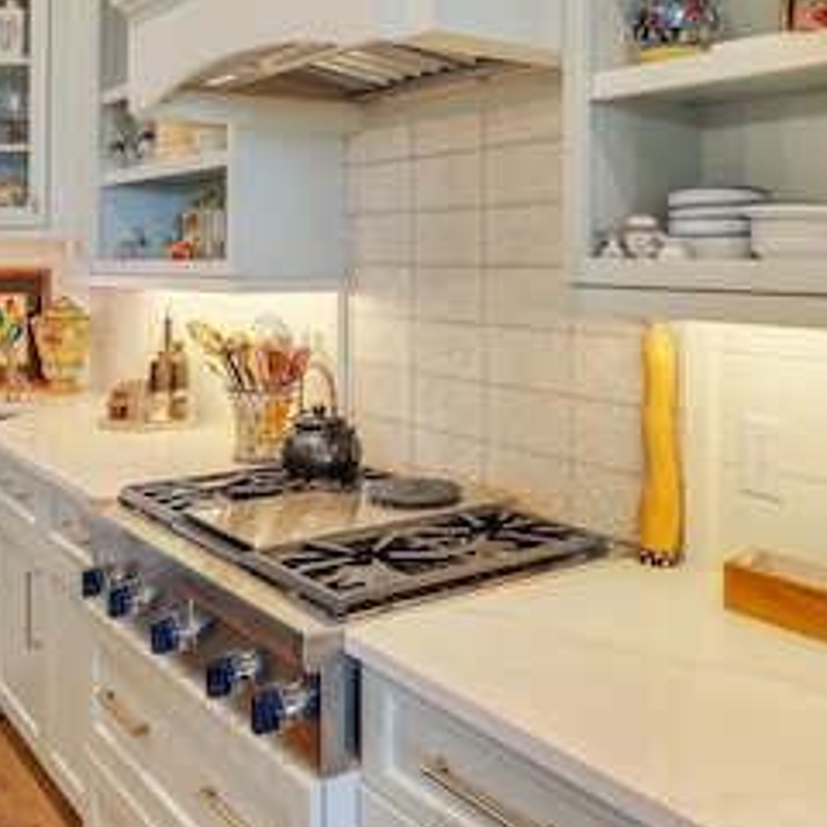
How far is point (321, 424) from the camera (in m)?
2.078
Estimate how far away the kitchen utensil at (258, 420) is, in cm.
237.3
